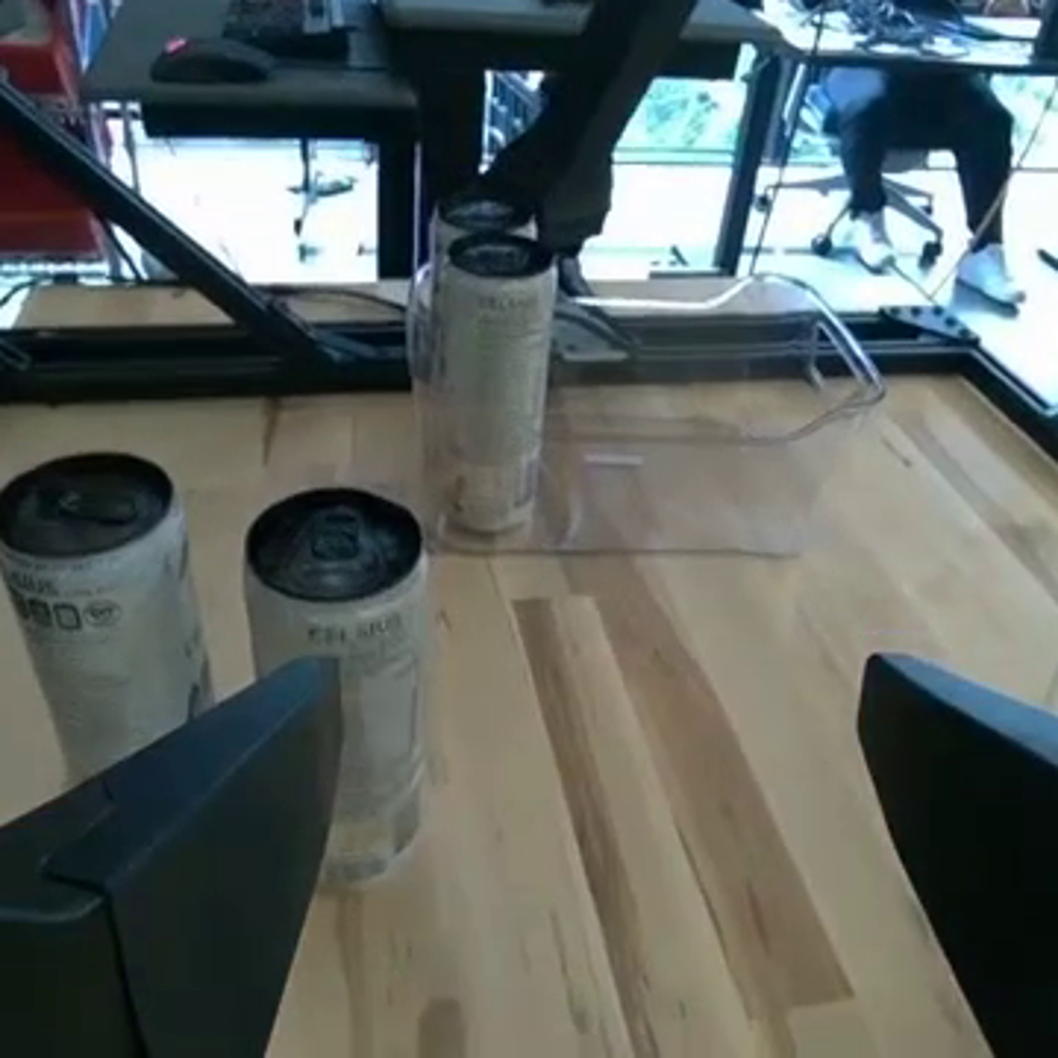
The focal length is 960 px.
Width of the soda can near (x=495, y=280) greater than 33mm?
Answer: yes
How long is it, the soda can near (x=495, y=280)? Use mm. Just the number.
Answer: 159
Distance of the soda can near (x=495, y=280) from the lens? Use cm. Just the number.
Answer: 45.2
